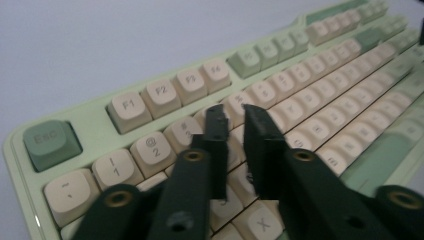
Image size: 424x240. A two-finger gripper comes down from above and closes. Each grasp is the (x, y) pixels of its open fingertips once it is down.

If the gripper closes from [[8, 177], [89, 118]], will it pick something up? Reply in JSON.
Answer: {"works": true}

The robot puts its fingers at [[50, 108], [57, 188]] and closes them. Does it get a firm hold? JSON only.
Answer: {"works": false, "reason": "blocked"}

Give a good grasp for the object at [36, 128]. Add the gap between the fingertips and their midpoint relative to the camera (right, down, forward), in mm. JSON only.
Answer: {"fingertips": [[4, 180], [92, 117]], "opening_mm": 42, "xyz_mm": [-73, 12, 99]}

